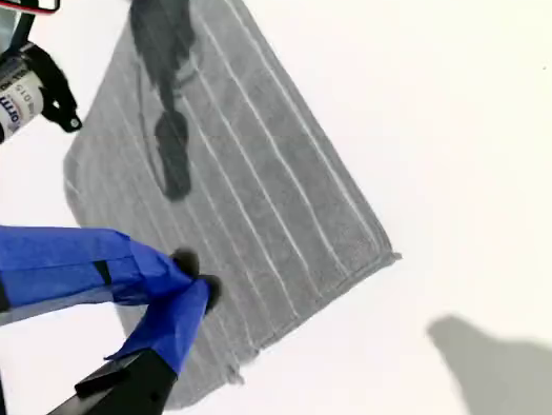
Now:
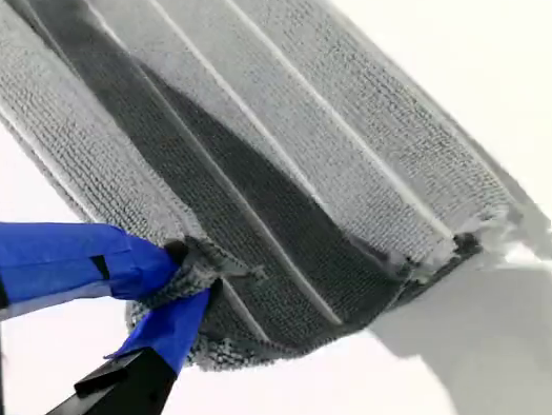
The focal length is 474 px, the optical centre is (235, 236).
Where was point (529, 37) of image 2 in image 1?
[475, 130]
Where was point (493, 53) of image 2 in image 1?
[452, 133]
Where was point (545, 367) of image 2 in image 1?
[429, 343]
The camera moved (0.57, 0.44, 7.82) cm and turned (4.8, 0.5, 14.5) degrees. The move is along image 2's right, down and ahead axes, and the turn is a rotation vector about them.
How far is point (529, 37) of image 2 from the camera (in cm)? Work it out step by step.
Match in image 1: (475, 130)
Lens distortion: small
Corrected for the turn = (475, 130) rotated by (-4.8, -0.5, -14.5) degrees = (437, 116)
Shift in x = 437 - 529 = -92 px
Pixels from centre = 437 - 235 = 202 px
Depth = (focal length * move right - pixels from centre * move ahead) / shift = (474 * 0.57 - 202 * 7.82) / (-92) = (270.18 - 1579.64) / (-92) = -1309.46 / (-92) = 14.2 cm
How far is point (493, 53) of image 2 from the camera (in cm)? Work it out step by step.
Match in image 1: (452, 133)
Lens distortion: small
Corrected for the turn = (452, 133) rotated by (-4.8, -0.5, -14.5) degrees = (416, 125)
Shift in x = 416 - 493 = -77 px
Pixels from centre = 416 - 235 = 181 px
Depth = (focal length * move right - pixels from centre * move ahead) / shift = (474 * 0.57 - 181 * 7.82) / (-77) = (270.18 - 1415.42) / (-77) = -1145.24 / (-77) = 14.9 cm
